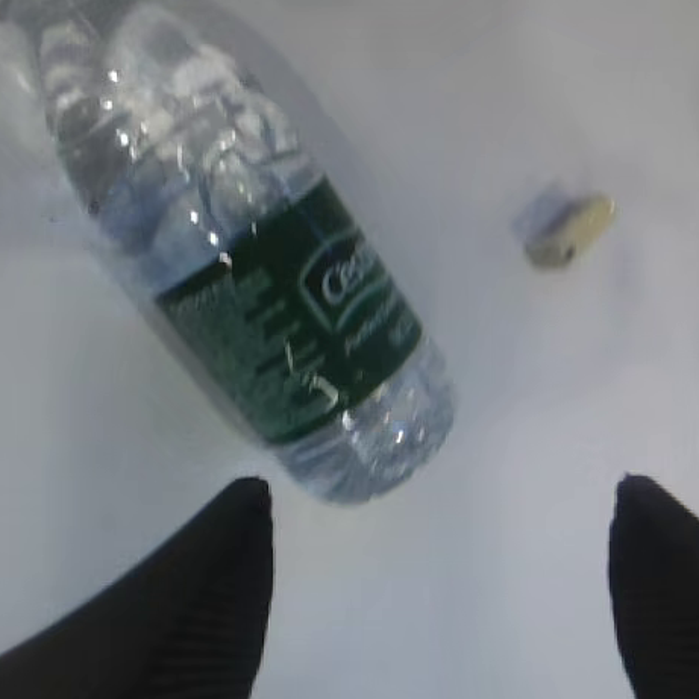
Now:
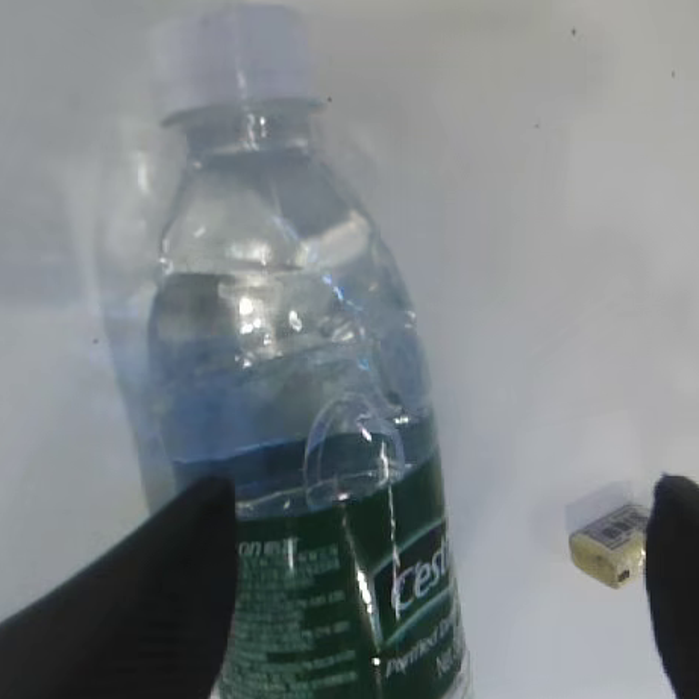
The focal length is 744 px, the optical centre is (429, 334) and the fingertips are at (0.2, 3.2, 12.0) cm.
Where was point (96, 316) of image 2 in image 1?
[45, 199]
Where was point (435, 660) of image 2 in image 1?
[388, 335]
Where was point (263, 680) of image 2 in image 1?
[263, 389]
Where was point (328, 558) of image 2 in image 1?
[260, 279]
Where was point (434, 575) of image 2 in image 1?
[357, 270]
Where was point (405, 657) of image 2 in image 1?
[357, 336]
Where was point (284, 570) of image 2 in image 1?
[233, 301]
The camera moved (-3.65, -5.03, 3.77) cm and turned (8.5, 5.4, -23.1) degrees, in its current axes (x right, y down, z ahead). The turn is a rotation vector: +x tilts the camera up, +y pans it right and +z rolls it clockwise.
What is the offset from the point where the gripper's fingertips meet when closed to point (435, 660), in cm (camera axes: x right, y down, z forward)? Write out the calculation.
Same point in image 1: (388, 335)
Lens distortion: small
Corrected for the turn = (388, 335) rotated by (-8.5, -5.4, 23.1) degrees = (299, 413)
Shift in y = 413 - 660 = -247 px
Pixels from centre = 413 - 334 = 79 px
Depth = (focal length · move down - pixels from centre · move ahead) / shift = (744 · (-5.03) - 79 · 3.77) / (-247) = (-3742.32 - 297.83) / (-247) = -4040.15 / (-247) = 16.4 cm
Right of the camera = (x - centre x) · depth / focal length = (435 - 429) · 16.4 / 744 = 0.1 cm
Down from the camera = (y - centre y) · depth / focal length = (660 - 334) · 16.4 / 744 = 7.2 cm
Offset = (right, down, depth) - fingertips = (0.1, 7.2, 16.4) - (0.2, 3.2, 12.0) = (-0.1, 4.0, 4.4) cm
Between the fingers? no
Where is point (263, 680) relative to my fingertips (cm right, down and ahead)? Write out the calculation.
Same point in image 1: (263, 389)
Lens distortion: small
Corrected for the turn = (263, 389) rotated by (-8.5, -5.4, 23.1) degrees = (155, 414)
Shift in y = 414 - 680 = -266 px
Pixels from centre = 414 - 334 = 80 px
Depth = (focal length · move down - pixels from centre · move ahead) / shift = (744 · (-5.03) - 80 · 3.77) / (-266) = (-3742.32 - 301.6) / (-266) = -4043.92 / (-266) = 15.2 cm
Right of the camera = (x - centre x) · depth / focal length = (263 - 429) · 15.2 / 744 = -3.4 cm
Down from the camera = (y - centre y) · depth / focal length = (680 - 334) · 15.2 / 744 = 7.1 cm
Offset = (right, down, depth) - fingertips = (-3.4, 7.1, 15.2) - (0.2, 3.2, 12.0) = (-3.6, 3.9, 3.2) cm
Between the fingers? no
